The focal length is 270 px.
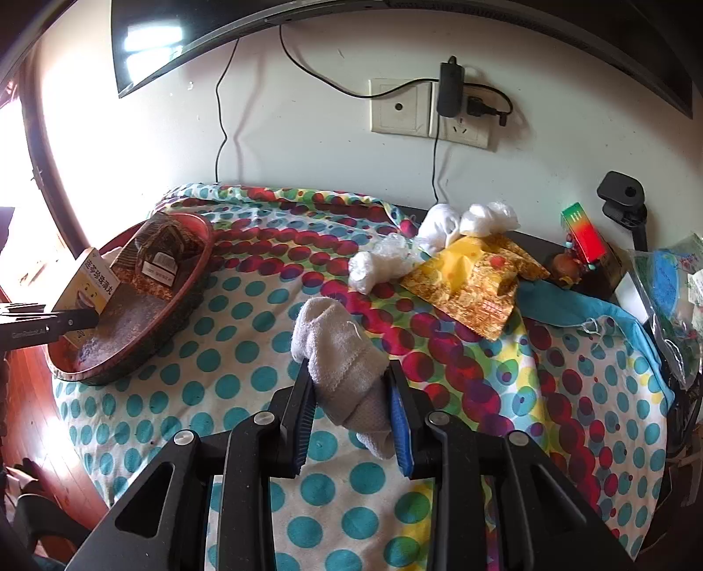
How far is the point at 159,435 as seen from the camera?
0.171 meters

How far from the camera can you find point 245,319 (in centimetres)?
26.3

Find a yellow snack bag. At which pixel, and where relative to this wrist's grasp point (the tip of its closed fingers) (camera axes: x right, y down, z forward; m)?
(478,277), offset (0.119, -0.056, 0.103)

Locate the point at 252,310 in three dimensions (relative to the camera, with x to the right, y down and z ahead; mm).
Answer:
(-104, 12, 272)

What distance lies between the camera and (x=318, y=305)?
0.120 meters

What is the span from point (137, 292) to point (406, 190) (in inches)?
17.29

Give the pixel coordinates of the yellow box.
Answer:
(90, 285)

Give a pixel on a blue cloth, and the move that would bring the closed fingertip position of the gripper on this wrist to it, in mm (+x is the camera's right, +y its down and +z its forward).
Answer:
[571,303], offset (268, -31, 118)

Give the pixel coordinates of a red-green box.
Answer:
[584,232]

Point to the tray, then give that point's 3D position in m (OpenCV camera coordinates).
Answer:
(189, 285), at (-0.169, -0.014, 0.247)

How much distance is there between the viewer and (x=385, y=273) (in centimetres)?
27.0

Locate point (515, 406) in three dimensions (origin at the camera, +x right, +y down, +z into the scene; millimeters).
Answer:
(132, 87, 176)

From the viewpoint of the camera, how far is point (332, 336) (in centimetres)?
10.9

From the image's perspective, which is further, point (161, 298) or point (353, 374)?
point (161, 298)

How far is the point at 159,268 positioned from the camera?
0.889 feet

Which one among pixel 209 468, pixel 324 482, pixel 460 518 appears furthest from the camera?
pixel 324 482

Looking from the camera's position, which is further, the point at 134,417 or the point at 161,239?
the point at 161,239

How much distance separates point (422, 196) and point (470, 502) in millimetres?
420

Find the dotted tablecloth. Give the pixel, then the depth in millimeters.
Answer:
(247,351), 236 millimeters

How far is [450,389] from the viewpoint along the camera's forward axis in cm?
20.2

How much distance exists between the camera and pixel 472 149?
314 mm

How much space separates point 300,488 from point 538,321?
0.904 feet

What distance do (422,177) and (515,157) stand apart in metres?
0.151
